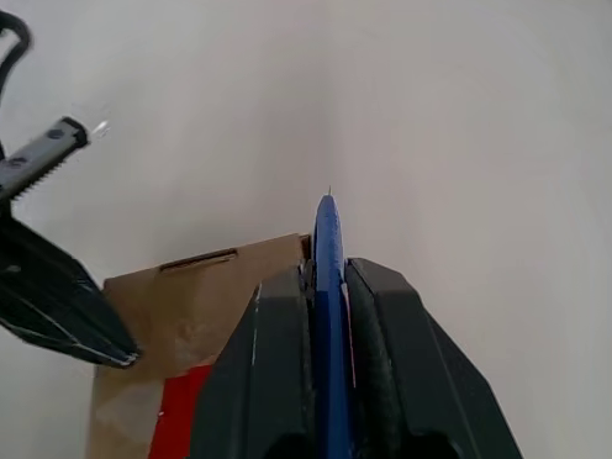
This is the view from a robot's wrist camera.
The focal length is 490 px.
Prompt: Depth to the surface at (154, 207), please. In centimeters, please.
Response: 29.4 cm.

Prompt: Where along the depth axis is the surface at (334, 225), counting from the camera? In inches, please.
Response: 4.4 in.

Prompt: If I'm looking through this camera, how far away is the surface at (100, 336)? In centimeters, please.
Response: 16.1 cm.

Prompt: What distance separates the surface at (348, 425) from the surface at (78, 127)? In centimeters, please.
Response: 15.4 cm.

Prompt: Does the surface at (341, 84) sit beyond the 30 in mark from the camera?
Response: No.

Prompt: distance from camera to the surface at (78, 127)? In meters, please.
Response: 0.175 m.

